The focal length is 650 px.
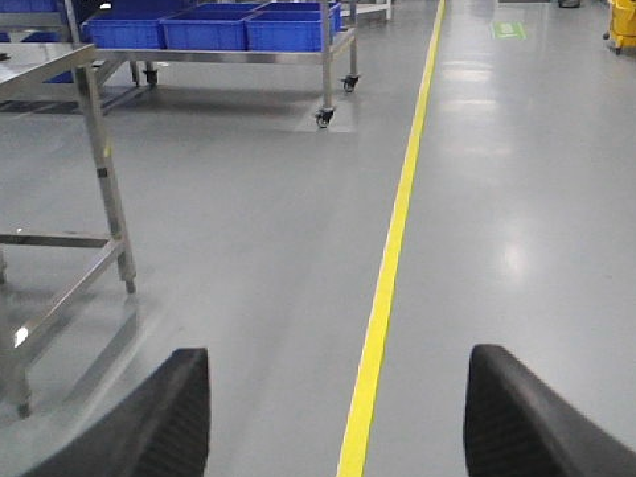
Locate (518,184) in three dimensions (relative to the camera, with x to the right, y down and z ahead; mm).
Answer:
(870, -235, 2806)

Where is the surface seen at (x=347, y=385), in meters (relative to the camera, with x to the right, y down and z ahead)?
(0.076, 0.383, 1.706)

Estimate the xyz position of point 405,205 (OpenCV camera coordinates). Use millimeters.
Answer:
(358, -135, 2665)

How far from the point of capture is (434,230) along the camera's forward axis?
245.5 cm

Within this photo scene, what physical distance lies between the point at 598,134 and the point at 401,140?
1.014 metres

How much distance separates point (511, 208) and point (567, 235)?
0.285m

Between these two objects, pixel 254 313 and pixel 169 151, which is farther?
pixel 169 151

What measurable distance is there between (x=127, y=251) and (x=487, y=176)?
1.611 m

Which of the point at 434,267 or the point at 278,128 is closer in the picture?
the point at 434,267

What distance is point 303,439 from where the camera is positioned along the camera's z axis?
1.544m

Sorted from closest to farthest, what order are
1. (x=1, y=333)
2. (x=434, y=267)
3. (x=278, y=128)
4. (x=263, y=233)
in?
1. (x=1, y=333)
2. (x=434, y=267)
3. (x=263, y=233)
4. (x=278, y=128)

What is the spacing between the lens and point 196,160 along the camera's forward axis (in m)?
3.222

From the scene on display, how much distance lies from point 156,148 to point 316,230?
1302 mm

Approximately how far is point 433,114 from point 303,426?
2541 millimetres

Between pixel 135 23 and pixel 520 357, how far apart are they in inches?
114.70

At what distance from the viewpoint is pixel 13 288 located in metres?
2.218

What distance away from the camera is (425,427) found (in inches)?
61.33

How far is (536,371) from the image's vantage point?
171.8cm

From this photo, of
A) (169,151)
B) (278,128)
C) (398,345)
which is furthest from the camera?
(278,128)

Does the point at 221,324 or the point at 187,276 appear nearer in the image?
the point at 221,324

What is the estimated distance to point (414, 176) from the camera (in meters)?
2.941

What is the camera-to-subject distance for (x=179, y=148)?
11.112ft

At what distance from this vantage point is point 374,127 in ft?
11.743
